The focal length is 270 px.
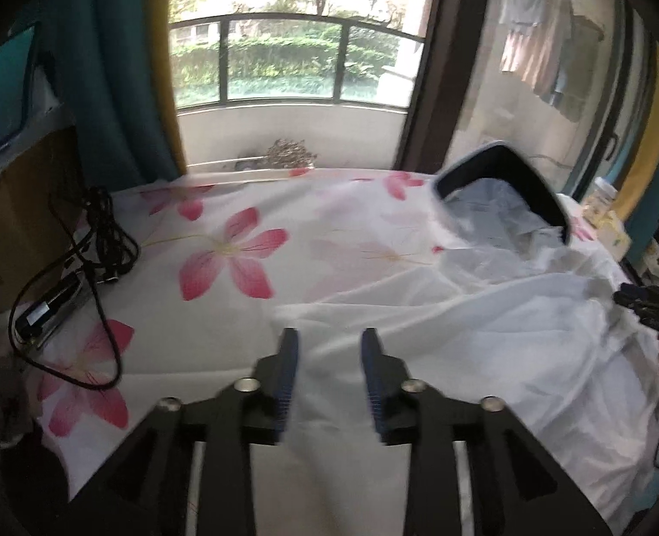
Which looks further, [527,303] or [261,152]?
[261,152]

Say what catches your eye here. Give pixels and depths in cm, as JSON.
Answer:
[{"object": "dark brim", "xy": [505, 173], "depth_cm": 29.7}, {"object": "large white hooded garment", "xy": [483, 328], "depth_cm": 18.3}]

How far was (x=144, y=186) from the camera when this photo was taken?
24.1 centimetres

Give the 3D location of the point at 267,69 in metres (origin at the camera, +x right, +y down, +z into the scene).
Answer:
(-0.381, -1.219, 1.268)

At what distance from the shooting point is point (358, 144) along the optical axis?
1.703 m

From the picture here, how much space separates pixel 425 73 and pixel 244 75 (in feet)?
4.701

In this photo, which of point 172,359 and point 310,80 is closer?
point 172,359

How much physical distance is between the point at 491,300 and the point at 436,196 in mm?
114

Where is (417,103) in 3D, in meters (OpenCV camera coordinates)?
(0.151, -0.282, 0.375)

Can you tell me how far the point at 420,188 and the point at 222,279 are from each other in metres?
0.279

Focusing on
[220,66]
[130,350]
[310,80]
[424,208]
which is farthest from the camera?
[310,80]

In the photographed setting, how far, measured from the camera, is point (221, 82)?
47.99 inches

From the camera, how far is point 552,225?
0.284 meters

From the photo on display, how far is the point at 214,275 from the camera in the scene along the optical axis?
7.59 inches

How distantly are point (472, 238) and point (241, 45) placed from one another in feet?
5.503

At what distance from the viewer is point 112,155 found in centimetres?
19.3

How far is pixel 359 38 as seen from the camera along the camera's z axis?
4.023 feet

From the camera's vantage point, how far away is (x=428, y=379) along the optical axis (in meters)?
0.151
